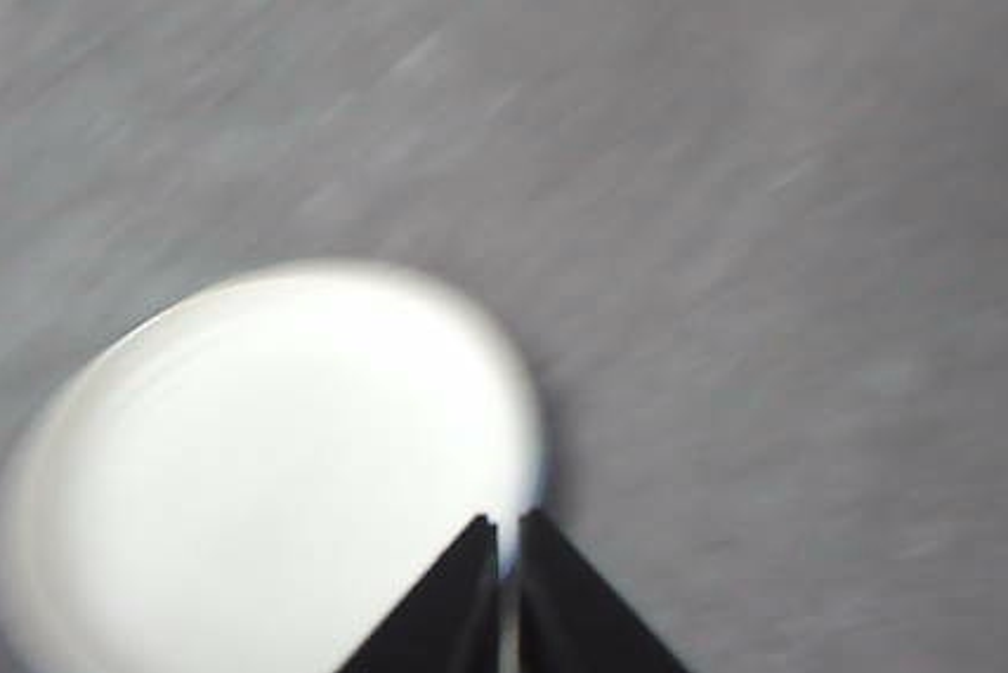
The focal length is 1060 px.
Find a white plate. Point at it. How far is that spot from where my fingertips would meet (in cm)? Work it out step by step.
Where the fingertips would meet: pixel (511, 547), depth ≈ 12.3 cm
White plate: pixel (239, 485), depth ≈ 44.8 cm
Ahead = object depth - fingertip depth = 44.8 - 12.3 = 32.5 cm
Right of the fingertips ≈ -11.2 cm
Down from the fingertips ≈ 5.2 cm
Total distance = √(ahead² + right² + down²) = √(32.5² + (-11.2)² + 5.2²) = 34.8 cm
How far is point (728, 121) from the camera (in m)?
0.592
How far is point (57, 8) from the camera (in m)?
0.776
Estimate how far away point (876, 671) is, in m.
0.365
